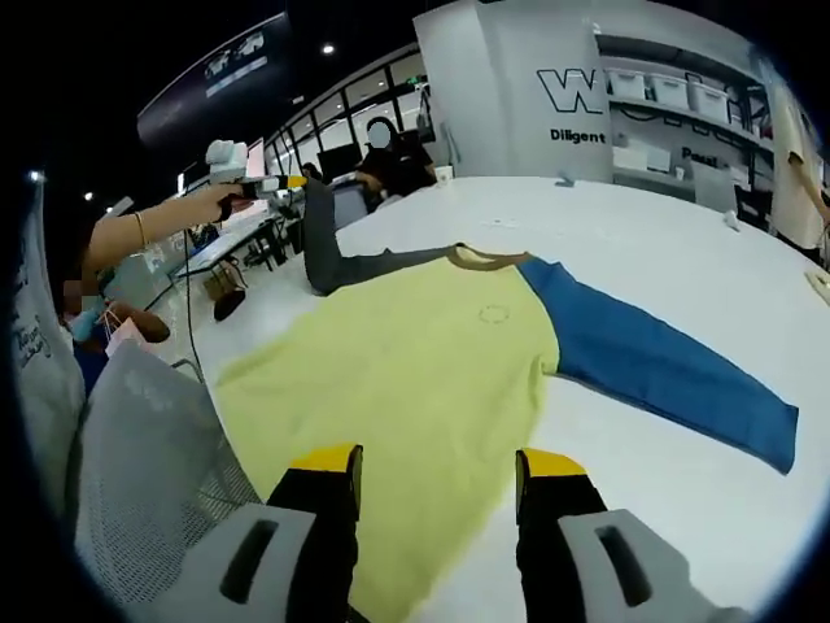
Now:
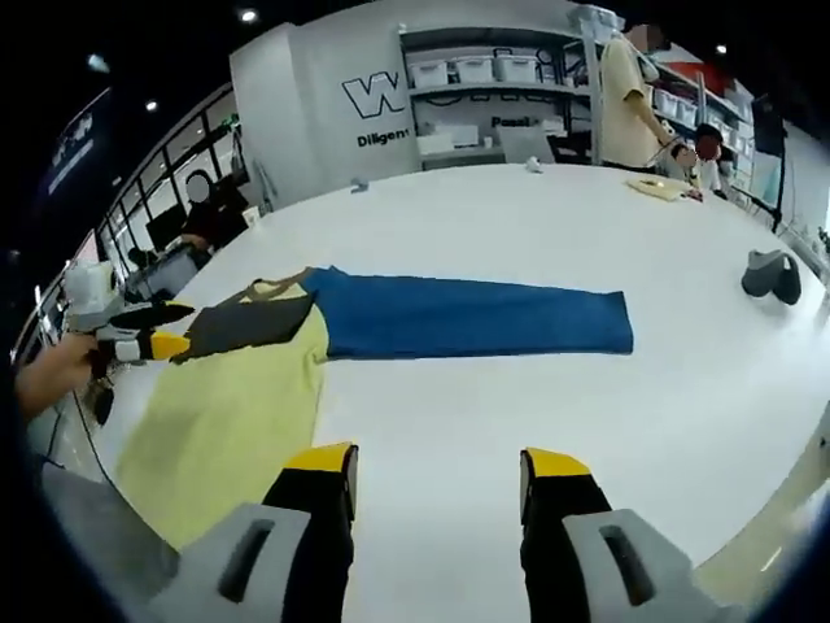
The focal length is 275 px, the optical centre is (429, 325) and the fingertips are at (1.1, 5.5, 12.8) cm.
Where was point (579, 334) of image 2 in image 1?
[763, 439]
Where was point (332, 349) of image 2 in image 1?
[563, 365]
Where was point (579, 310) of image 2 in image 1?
[768, 414]
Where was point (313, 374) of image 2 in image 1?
[541, 388]
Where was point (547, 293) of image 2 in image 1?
[752, 385]
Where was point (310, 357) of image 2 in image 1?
[539, 365]
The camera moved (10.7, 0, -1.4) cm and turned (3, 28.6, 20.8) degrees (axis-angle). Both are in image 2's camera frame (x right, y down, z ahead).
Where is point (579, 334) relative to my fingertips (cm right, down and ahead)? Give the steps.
Match in image 1: (763, 439)
Lens distortion: too large to triangulate
Depth by eye: about 23.5 cm
Right of the camera: about 14.2 cm
Down from the camera: about 0.8 cm
Offset = (right, down, depth) - fingertips = (14.2, 0.8, 23.5) - (1.1, 5.5, 12.8) = (13.1, -4.7, 10.7) cm
Between the fingers? no
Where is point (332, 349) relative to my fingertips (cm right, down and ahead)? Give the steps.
Match in image 1: (563, 365)
Lens distortion: too large to triangulate
Depth by eye: about 26.6 cm
Right of the camera: about -9.9 cm
Down from the camera: about 2.4 cm
Offset = (right, down, depth) - fingertips = (-9.9, 2.4, 26.6) - (1.1, 5.5, 12.8) = (-11.0, -3.1, 13.8) cm
Between the fingers? no
